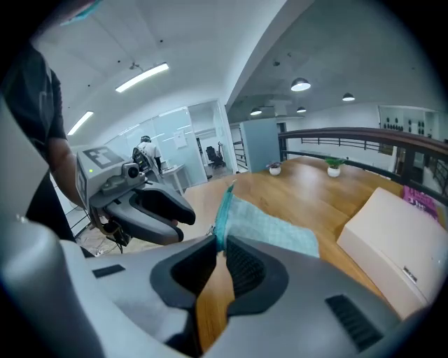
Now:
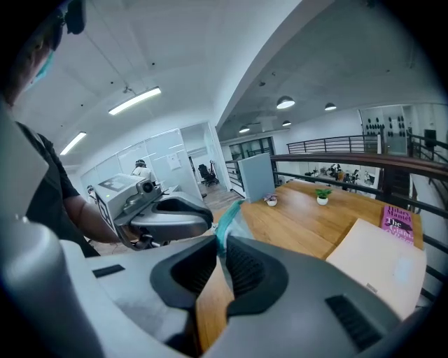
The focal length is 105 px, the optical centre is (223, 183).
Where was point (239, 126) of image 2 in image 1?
[250, 108]
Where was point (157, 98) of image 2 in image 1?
[165, 75]
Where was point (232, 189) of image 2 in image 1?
[237, 172]
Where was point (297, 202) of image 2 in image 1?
[305, 173]
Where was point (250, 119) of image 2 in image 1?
[263, 102]
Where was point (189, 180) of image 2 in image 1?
[195, 161]
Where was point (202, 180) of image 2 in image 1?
[209, 162]
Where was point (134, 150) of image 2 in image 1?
[141, 129]
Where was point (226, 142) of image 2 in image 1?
[236, 125]
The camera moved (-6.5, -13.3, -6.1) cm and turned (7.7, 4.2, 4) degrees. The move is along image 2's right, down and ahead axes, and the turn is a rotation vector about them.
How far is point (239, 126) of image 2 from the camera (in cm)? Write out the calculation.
Same point in image 1: (250, 108)
Lens distortion: too large to triangulate
Estimated depth ≈ 511.3 cm
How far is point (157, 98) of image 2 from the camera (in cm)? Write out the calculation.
Same point in image 1: (165, 75)
Lens distortion: too large to triangulate
Estimated depth ≈ 225.5 cm
